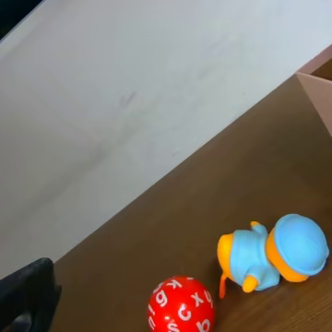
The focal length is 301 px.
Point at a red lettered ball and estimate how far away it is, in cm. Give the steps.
Location: (181, 305)
Endpoints: (149, 303), (213, 303)
Apparent size = 213 - 149 = 64 px
Real size ≈ 6.0 cm
Distance from the camera = focal length * real size / apparent size = 301 * 6.0 / 64 = 28.2 cm
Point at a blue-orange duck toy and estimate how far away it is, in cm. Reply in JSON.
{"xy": [276, 251], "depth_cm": 26.0}
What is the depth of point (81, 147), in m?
0.599
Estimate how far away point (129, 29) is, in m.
0.530
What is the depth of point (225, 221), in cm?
40.4
